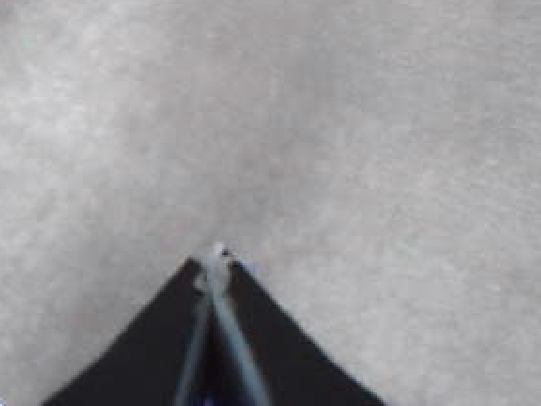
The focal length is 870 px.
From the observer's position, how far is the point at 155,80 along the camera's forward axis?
15.24 inches

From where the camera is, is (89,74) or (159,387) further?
(89,74)

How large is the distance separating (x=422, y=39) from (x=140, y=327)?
0.849 feet

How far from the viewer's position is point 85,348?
37.2 centimetres

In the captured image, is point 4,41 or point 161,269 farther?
point 4,41

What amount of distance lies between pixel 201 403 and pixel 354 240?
0.222 meters

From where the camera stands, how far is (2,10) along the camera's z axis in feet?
1.437

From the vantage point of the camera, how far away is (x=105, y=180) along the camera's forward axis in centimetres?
38.7

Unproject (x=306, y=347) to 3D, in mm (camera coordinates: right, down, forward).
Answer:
(4, 16, 103)

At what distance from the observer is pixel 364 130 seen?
0.341m

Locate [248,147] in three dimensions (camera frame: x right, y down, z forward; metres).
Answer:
(-0.009, -0.023, 0.360)

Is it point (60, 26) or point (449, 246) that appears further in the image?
point (60, 26)

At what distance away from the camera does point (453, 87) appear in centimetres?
33.1

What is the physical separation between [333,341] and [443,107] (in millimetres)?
96

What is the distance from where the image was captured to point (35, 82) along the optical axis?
41.7 centimetres

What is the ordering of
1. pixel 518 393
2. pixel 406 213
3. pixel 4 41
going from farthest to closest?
pixel 4 41
pixel 406 213
pixel 518 393

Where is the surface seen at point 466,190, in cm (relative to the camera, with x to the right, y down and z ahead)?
(7.1, -0.5, 32.1)

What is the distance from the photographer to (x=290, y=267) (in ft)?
1.122

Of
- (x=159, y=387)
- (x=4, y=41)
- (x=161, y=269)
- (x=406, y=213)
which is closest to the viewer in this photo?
(x=159, y=387)

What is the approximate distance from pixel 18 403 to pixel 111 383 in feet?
1.019

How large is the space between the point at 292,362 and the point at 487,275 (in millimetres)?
227

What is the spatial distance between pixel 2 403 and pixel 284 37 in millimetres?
199

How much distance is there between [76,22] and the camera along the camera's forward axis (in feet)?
1.361
